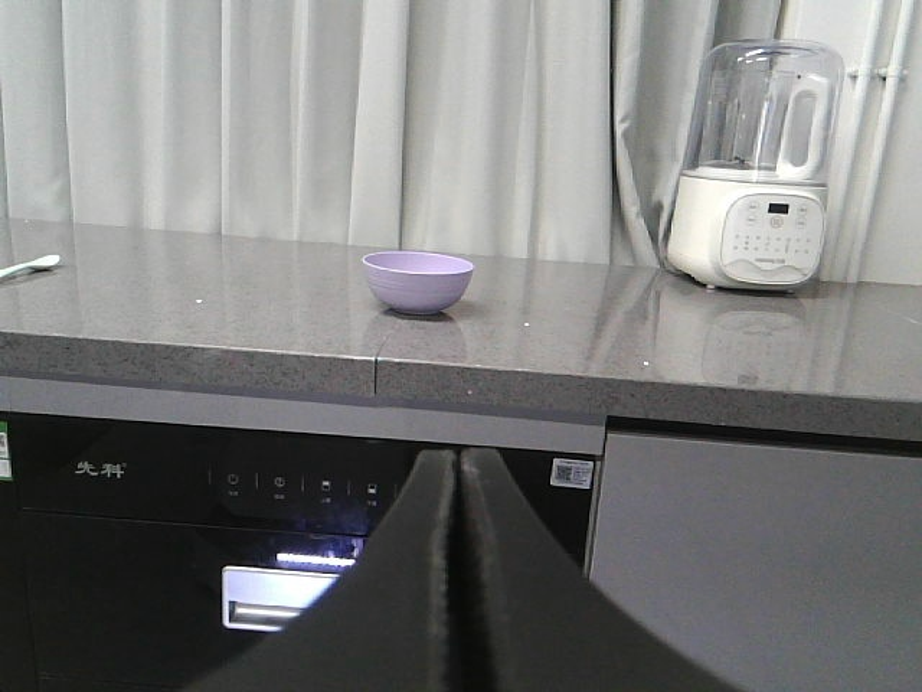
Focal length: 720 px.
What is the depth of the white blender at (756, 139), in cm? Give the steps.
True span ≈ 36.6 cm
Endpoints: (740, 288), (768, 41)
Span in pixels = √((768 - 740)² + (288 - 41)²) = 249 px
Depth = focal length · true span / span in pixels = 720 · 36.6 / 249 = 105.8 cm
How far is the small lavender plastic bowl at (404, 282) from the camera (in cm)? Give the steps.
True span ≈ 11.5 cm
Endpoints: (369, 282), (468, 282)
Span in pixels = 468 - 369 = 99 px
Depth = focal length · true span / span in pixels = 720 · 11.5 / 99 = 83.6 cm
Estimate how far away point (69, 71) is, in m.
1.256
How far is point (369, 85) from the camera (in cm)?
123.6
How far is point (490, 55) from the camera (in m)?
1.227
